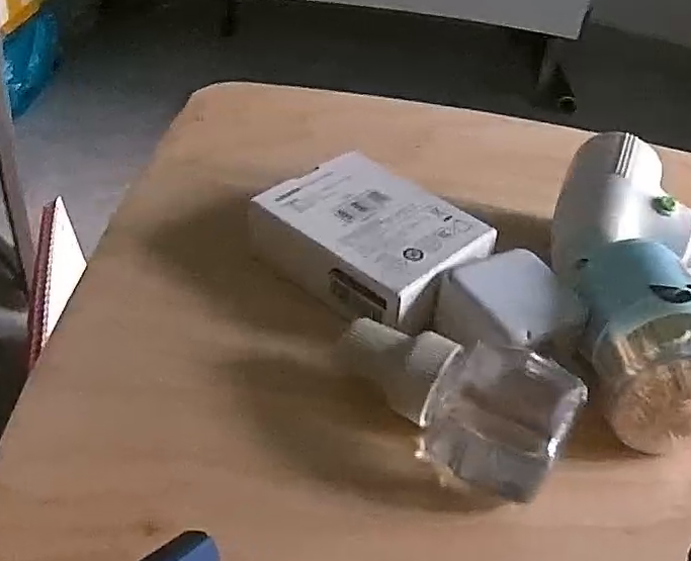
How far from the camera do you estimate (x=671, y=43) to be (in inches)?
57.15

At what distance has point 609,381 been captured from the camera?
0.223 m

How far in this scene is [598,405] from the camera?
243 mm

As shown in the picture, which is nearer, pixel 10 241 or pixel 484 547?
pixel 484 547

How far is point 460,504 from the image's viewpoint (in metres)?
0.212

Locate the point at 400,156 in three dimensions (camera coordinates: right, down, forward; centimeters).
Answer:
(2.5, -6.0, 36.4)

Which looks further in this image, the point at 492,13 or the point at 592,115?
the point at 592,115

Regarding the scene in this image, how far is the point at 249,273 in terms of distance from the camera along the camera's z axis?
11.43 inches

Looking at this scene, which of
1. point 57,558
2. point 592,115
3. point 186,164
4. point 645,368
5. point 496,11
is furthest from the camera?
point 592,115

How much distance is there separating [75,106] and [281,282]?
97.0 centimetres

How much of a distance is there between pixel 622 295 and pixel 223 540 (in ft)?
0.478

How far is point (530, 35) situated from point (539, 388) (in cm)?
132.1

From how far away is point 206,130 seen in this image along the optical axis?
0.374 metres

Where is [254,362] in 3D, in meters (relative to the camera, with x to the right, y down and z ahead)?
(-0.031, 0.027, 0.254)

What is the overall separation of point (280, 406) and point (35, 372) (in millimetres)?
87

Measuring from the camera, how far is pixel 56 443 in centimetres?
22.3

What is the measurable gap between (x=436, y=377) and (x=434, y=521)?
41 mm

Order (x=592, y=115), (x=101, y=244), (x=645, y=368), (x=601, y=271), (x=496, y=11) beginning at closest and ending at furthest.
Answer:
(x=645, y=368), (x=601, y=271), (x=101, y=244), (x=496, y=11), (x=592, y=115)

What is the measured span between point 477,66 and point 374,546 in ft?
4.038

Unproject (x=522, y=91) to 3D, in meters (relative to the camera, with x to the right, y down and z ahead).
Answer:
(0.294, -0.330, 1.261)

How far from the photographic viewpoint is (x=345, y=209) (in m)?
0.283

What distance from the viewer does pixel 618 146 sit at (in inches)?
11.27

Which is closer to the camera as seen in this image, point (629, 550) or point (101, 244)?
point (629, 550)
